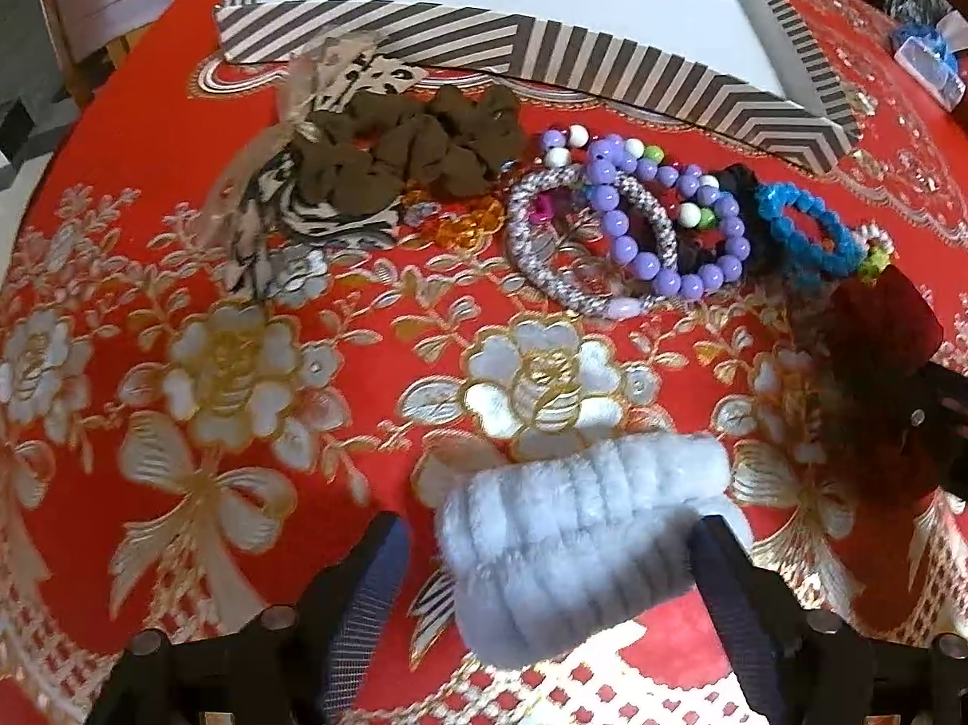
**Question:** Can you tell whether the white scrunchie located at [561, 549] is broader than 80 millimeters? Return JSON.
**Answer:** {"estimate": false}

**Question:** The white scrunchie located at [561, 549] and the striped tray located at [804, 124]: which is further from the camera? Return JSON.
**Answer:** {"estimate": "striped tray"}

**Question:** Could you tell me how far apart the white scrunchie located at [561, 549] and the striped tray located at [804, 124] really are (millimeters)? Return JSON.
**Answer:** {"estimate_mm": 225}

